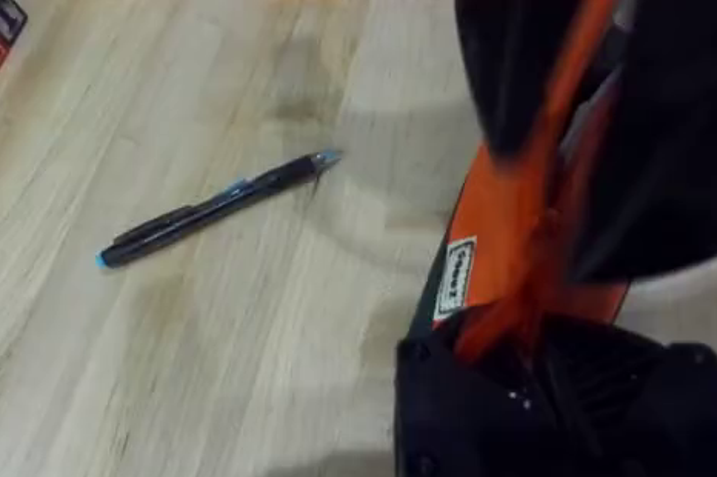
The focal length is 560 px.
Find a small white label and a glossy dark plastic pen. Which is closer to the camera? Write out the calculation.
Small white label: at (457, 280), depth: about 21.9 cm
Glossy dark plastic pen: at (177, 223), depth: about 31.2 cm
Depths: 21.9 < 31.2
Closer: small white label
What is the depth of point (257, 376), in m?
0.28
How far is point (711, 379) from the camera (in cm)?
14.2
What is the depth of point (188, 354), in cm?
28.7
